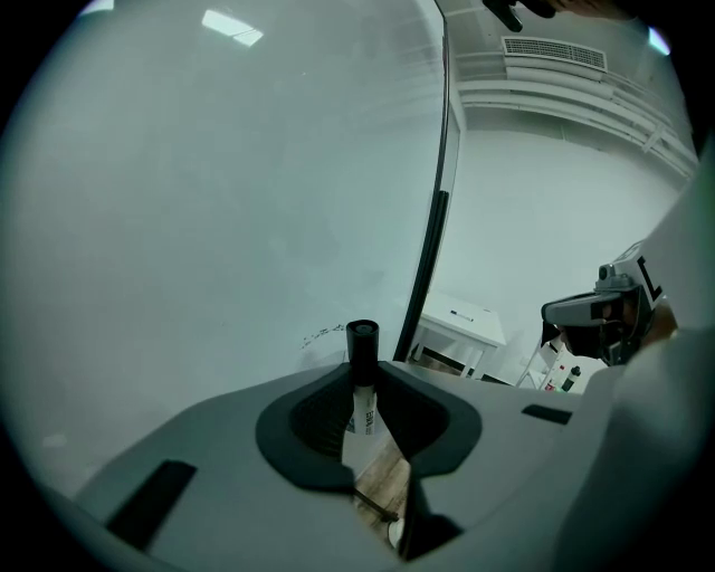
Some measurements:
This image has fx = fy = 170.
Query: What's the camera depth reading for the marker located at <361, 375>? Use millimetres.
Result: 96
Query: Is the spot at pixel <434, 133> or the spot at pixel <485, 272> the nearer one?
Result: spot at pixel <434, 133>
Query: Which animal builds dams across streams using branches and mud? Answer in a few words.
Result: The beaver
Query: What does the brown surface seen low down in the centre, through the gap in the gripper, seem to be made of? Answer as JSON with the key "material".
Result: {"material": "wood"}
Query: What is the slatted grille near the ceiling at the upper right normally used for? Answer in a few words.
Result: Letting air through
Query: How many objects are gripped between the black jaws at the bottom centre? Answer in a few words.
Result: One
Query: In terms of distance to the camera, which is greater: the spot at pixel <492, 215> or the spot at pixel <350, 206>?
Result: spot at pixel <492, 215>
